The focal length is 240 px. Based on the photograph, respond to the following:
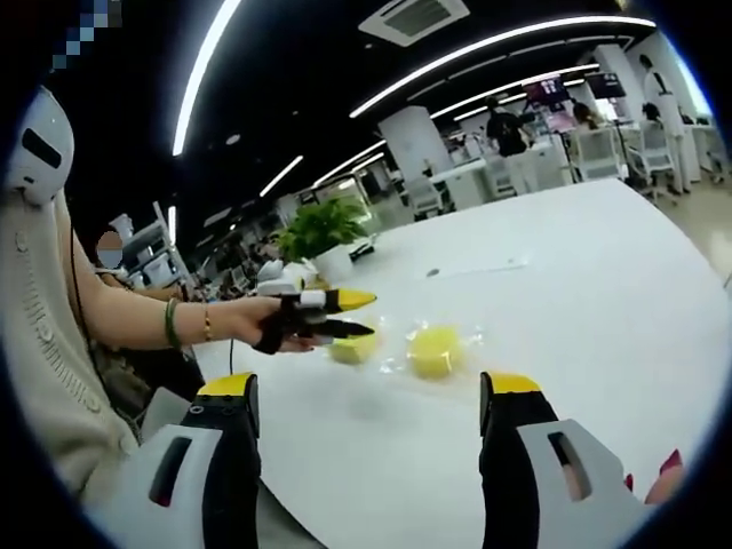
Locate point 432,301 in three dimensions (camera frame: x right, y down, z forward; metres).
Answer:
(0.141, 0.067, 0.511)

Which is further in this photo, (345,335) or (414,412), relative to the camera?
(345,335)

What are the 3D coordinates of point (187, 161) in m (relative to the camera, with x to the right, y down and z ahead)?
(-2.817, -1.695, 2.703)

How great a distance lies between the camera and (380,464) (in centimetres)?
21.9

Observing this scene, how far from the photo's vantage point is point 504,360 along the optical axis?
0.275m

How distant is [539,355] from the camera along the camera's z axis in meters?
0.247

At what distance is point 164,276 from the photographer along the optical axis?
1813mm

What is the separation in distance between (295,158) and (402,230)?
4.738 meters

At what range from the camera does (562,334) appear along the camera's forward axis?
0.248 meters

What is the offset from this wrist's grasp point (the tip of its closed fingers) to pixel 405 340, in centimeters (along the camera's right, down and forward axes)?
(5.8, 7.4, 30.5)

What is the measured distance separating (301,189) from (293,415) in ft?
19.632

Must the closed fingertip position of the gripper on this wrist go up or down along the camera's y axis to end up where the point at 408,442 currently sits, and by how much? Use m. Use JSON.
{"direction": "down", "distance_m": 0.152}

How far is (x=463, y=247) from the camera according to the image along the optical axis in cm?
68.3

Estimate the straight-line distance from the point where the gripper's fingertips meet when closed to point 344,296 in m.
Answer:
0.195

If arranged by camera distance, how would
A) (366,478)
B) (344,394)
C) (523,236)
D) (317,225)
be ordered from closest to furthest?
(366,478) → (344,394) → (523,236) → (317,225)

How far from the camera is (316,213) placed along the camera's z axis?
34.39 inches

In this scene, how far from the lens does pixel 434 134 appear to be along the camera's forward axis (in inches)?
201.06

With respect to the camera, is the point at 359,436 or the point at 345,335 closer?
the point at 359,436

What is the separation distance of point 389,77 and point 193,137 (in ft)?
10.891

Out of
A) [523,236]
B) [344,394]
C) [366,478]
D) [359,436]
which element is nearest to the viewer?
[366,478]

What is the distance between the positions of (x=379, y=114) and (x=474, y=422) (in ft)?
20.479

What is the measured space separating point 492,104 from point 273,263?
2953mm

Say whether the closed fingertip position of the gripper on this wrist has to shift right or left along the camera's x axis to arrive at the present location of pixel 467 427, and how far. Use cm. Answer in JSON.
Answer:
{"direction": "right", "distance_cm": 10.3}

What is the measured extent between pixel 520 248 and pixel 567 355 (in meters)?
0.352

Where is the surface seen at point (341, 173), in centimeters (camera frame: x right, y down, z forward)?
(-65.0, -239.3, 560.1)

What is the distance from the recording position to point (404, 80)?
10.538ft
